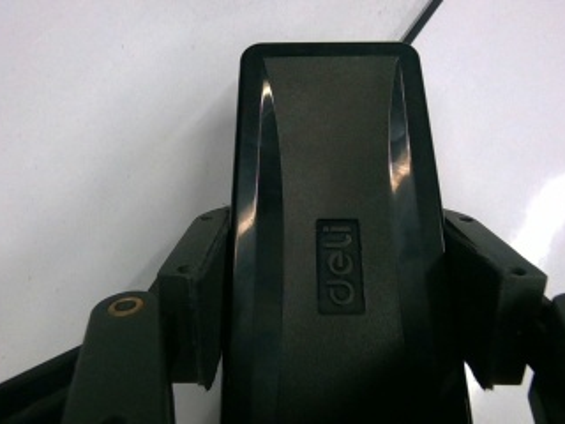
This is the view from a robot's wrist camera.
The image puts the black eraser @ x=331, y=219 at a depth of 0.079 m.
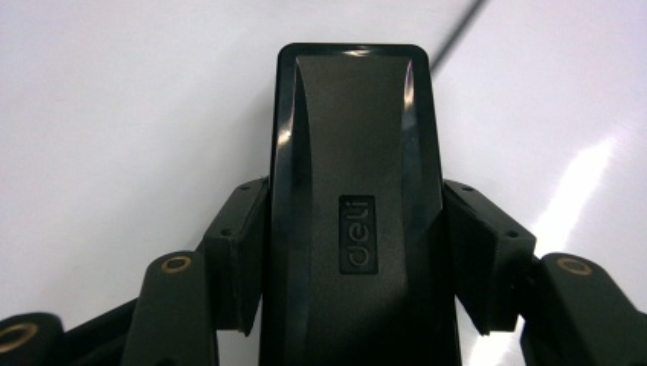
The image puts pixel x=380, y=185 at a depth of 0.083 m.
